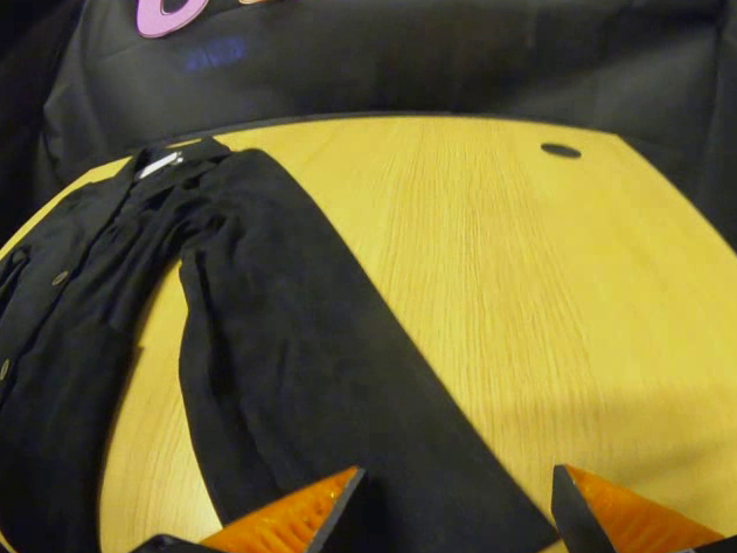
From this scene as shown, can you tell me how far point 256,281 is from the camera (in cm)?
26.1

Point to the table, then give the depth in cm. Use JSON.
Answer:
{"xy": [603, 288], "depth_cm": 22.3}

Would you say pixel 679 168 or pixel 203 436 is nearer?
pixel 203 436

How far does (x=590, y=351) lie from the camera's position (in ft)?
0.601

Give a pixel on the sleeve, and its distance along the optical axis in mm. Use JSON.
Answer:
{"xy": [299, 358], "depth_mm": 206}

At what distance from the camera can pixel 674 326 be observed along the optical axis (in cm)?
18.8

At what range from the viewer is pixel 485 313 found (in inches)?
8.50

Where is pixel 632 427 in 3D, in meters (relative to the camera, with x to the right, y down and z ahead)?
(0.127, 0.080, 0.141)

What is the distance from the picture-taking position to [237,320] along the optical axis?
235 millimetres

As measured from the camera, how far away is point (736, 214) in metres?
0.524

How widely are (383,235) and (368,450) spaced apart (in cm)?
18.8

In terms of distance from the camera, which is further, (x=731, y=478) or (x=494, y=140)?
(x=494, y=140)

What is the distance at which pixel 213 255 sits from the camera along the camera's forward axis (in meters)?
0.288

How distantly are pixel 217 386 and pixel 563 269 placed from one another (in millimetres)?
235

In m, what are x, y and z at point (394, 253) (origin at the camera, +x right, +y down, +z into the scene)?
(0.018, -0.019, 0.275)

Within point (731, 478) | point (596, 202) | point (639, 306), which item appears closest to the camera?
point (731, 478)

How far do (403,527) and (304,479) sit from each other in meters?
0.050

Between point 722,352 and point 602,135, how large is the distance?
50.7 cm

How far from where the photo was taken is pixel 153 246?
0.310 m
